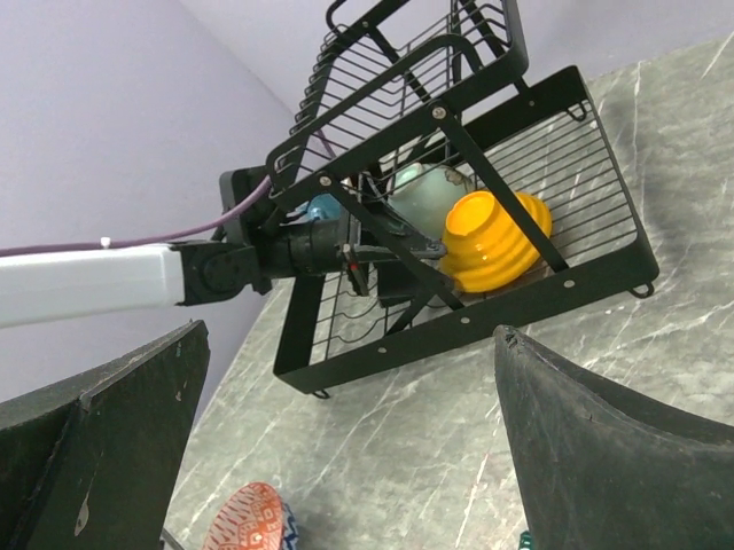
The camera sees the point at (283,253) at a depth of 0.506 m.
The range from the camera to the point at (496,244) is 0.473 m.
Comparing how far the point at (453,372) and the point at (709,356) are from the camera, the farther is the point at (453,372).
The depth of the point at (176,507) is 0.678 m.
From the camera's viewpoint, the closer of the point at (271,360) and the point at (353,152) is the point at (353,152).
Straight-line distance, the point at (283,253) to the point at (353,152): 0.196 m.
